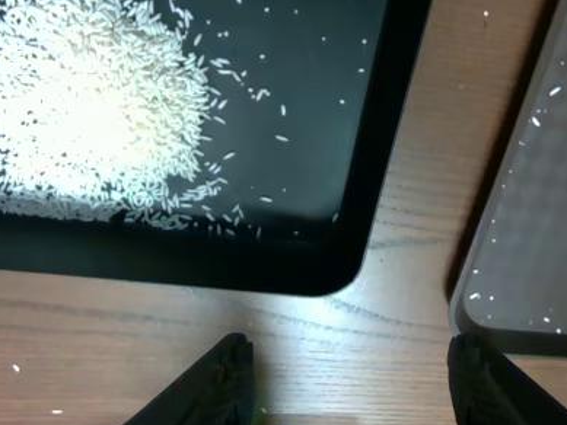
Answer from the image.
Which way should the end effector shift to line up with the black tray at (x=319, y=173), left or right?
left
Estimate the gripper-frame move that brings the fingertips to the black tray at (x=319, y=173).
1.5 cm left, then 3.9 cm down, then 17.8 cm forward
